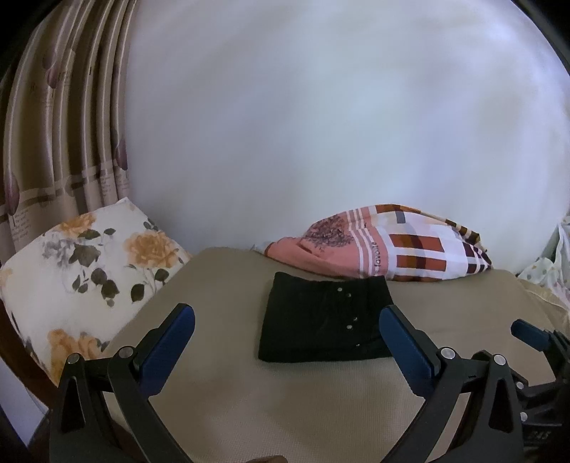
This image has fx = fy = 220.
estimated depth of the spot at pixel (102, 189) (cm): 63
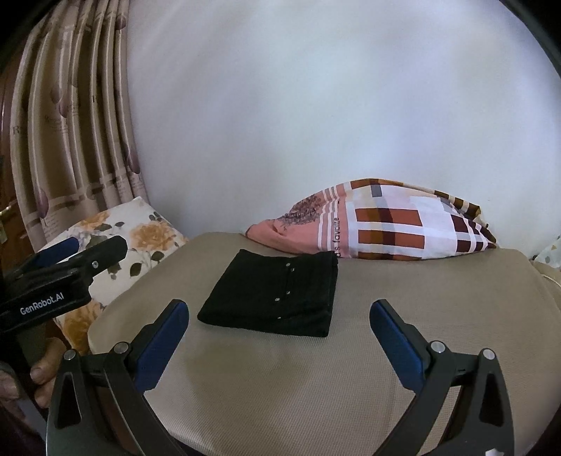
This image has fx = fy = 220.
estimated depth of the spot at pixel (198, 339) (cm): 36
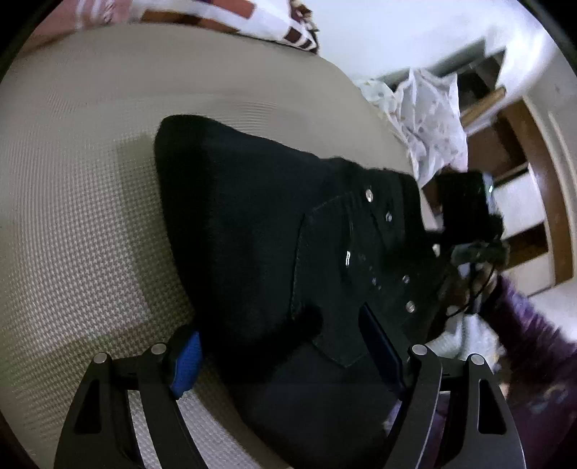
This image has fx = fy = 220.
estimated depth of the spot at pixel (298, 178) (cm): 14
